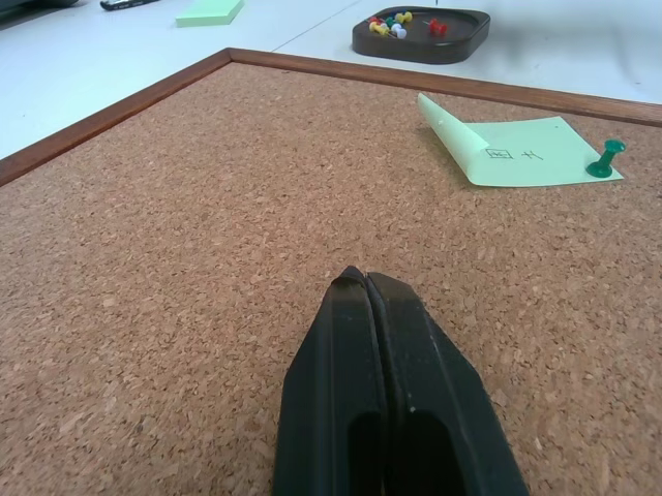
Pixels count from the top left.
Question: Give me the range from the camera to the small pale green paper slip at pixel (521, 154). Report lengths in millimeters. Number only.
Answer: 165

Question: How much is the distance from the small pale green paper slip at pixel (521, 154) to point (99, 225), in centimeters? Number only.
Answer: 16.6

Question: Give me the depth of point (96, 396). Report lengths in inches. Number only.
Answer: 3.9

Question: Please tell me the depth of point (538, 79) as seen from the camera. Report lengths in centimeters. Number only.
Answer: 24.6

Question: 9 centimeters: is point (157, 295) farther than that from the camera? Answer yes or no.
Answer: Yes

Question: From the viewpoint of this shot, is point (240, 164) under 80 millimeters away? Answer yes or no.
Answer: No

